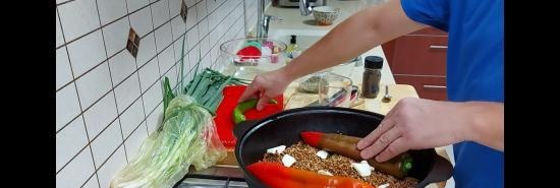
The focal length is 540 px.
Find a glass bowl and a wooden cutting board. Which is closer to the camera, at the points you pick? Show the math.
Glass bowl: pixel (250, 61), depth ≈ 167.5 cm
Wooden cutting board: pixel (357, 104), depth ≈ 145.5 cm
Compare the depths: 145.5 < 167.5
Answer: wooden cutting board
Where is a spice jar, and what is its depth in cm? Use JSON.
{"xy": [371, 76], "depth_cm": 148.1}
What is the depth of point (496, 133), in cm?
79.9
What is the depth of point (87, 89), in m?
0.912
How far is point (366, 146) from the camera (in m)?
0.920
